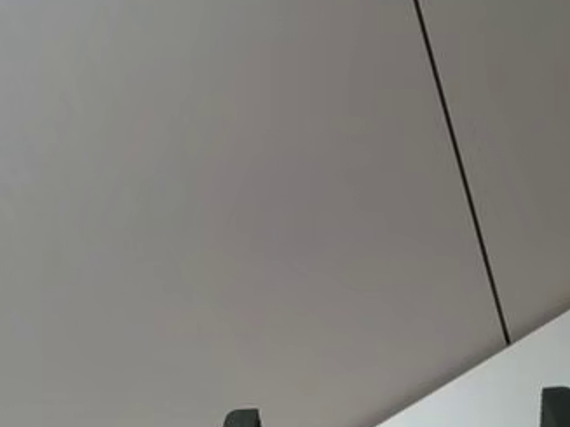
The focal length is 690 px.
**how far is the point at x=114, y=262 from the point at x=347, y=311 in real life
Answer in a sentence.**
Measured point to point, the point at x=347, y=311 and the point at x=114, y=262 are 17.8 centimetres apart.

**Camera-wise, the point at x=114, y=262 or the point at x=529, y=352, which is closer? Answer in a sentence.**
Out of the point at x=114, y=262 and the point at x=529, y=352, closest to the camera is the point at x=114, y=262.

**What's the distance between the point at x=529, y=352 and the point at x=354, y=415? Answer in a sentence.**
Measured in 3D, the distance from the point at x=529, y=352 to the point at x=354, y=415 is 15.9 centimetres.

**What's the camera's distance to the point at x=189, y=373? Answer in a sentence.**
The z-distance from the camera to the point at x=189, y=373 is 49.9 centimetres.

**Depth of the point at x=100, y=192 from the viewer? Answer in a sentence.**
In camera coordinates, the point at x=100, y=192 has a depth of 45.7 centimetres.

